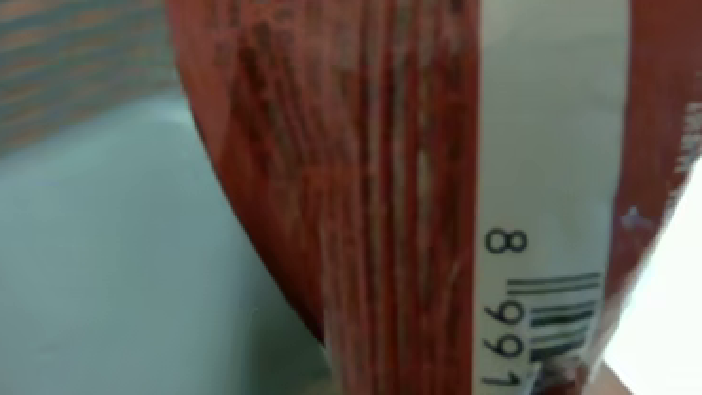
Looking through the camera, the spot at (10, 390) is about 37.1 cm away.
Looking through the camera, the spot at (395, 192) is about 5.8 cm away.
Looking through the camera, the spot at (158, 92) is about 47.0 cm away.
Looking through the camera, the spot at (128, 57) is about 40.7 cm away.
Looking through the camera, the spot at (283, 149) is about 6.2 cm away.
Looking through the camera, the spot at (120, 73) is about 41.6 cm away.
